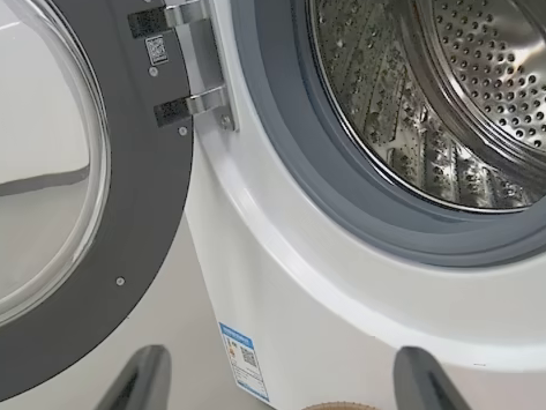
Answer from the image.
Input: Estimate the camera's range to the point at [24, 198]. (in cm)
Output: 45.6
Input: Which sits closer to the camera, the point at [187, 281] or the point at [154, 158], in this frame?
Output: point at [154, 158]
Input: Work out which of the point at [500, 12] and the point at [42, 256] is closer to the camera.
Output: point at [42, 256]
